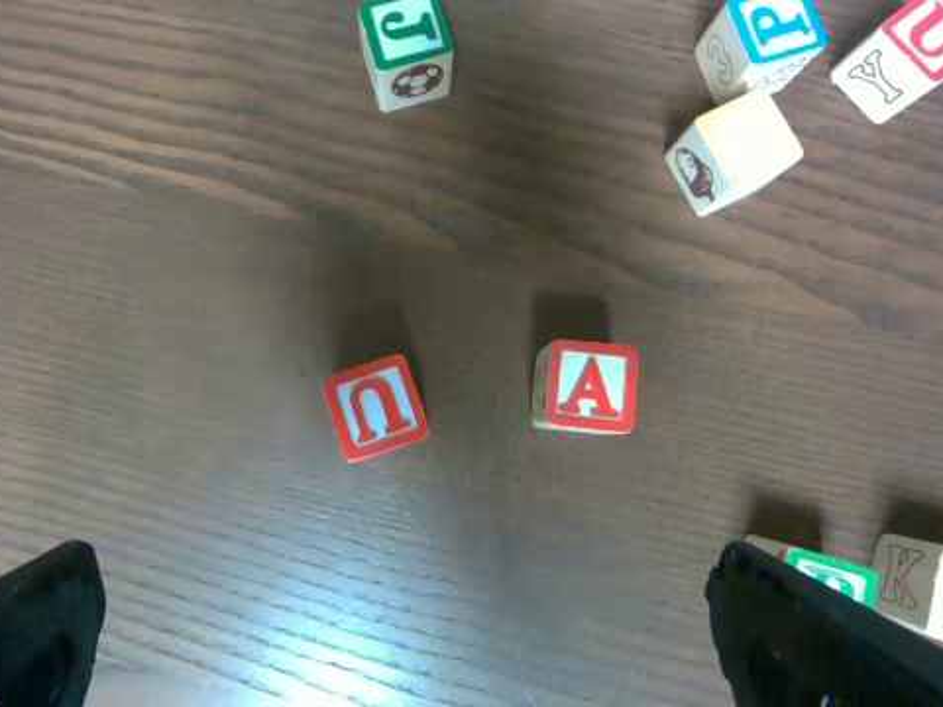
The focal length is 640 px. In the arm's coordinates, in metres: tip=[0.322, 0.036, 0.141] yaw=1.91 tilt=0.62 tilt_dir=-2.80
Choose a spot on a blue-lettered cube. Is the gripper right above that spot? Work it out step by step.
Blue-lettered cube: pixel (763, 38)
Where the gripper would land: (399, 507)
Gap right in the image ≈ 0.133 m
Gap up in the image ≈ 0.170 m
Image right, in the arm's axes = (cos(yaw), sin(yaw)) = (cos(1.91), sin(1.91)) = (-0.333, 0.943)
Image up, in the arm's axes = (-sin(yaw), cos(yaw)) = (-0.943, -0.333)
Move = gap right · image right + gap up · image up = 0.133 · (-0.333, 0.943) + 0.170 · (-0.943, -0.333) = (-0.205, 0.069) m
Target = tip + move = (0.322, 0.036) + (-0.205, 0.069) = (0.117, 0.105) m
Distance to move = √((-0.205)² + 0.069²) = 0.216 m
Lined up (within 0.02 m)? 0.216 ≥ 0.02, so no
